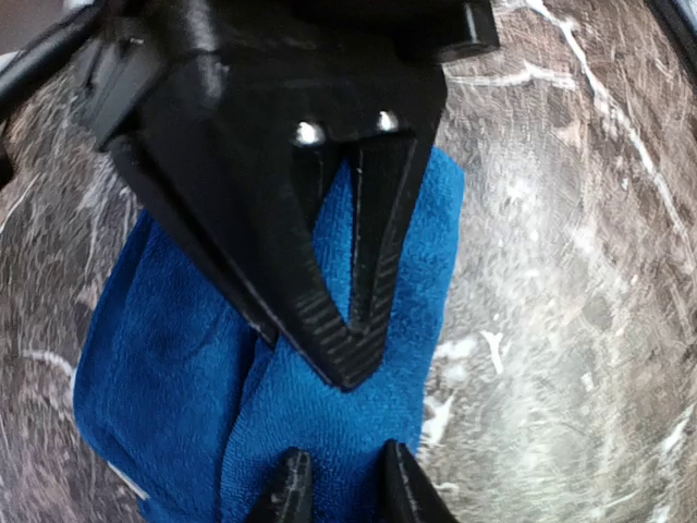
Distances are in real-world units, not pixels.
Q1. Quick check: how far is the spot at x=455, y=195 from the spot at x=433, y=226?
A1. 1.7 centimeters.

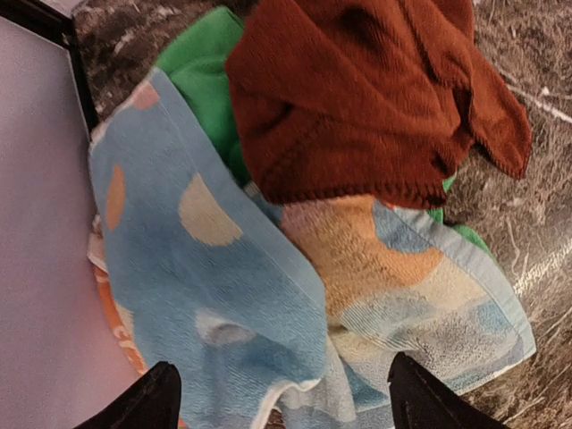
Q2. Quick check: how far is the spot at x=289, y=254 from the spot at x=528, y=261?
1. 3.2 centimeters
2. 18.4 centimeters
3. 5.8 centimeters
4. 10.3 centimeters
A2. 2. 18.4 centimeters

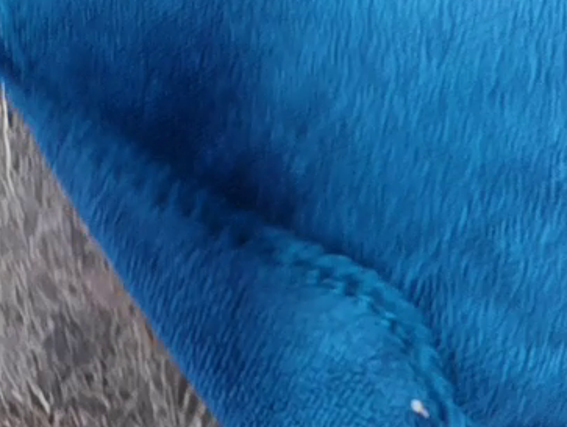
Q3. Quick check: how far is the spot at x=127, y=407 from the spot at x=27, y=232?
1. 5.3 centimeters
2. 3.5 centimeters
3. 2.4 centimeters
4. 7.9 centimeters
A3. 1. 5.3 centimeters

